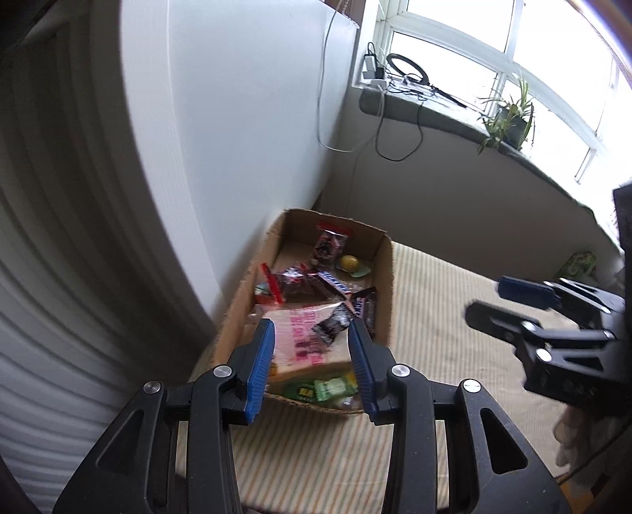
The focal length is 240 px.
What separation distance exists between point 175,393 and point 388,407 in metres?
0.070

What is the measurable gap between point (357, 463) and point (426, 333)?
19.9 cm

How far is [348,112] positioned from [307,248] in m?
0.489

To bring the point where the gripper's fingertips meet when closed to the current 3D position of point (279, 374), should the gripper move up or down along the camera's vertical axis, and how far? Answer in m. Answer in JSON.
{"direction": "down", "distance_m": 0.076}

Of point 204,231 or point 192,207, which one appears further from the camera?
point 204,231

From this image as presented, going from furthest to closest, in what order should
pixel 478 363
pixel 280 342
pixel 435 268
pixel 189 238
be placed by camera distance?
pixel 435 268 → pixel 478 363 → pixel 280 342 → pixel 189 238

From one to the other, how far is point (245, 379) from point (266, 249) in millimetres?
229

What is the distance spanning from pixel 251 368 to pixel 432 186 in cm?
77.5

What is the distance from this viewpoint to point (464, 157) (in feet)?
1.880

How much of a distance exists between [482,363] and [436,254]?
64.6 cm

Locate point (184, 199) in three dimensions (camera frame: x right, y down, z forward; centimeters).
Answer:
(-9.2, -4.4, 15.4)

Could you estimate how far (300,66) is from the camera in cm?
23.5

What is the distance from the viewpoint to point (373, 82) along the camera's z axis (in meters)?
0.573

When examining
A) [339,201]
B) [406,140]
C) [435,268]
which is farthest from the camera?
[339,201]

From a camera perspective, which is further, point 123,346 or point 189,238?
point 123,346

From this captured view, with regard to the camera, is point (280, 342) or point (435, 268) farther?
point (435, 268)

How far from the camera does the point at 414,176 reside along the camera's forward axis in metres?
0.681

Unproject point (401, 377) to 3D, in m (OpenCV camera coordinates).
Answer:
(0.029, 0.038, 0.069)

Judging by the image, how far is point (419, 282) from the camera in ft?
1.188

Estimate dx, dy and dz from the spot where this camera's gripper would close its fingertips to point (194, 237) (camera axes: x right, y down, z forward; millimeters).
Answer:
(-97, -54, 53)

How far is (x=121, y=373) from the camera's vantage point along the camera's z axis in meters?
0.230

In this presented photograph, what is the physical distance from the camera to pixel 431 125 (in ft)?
1.800

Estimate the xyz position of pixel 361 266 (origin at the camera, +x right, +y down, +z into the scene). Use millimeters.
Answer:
(74, 9, 365)

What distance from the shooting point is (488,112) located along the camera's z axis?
55.5 centimetres

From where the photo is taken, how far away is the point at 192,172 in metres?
0.151

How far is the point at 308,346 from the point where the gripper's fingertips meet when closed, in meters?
0.119

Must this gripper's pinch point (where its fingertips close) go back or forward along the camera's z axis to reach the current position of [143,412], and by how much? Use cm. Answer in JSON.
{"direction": "back", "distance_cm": 8.0}
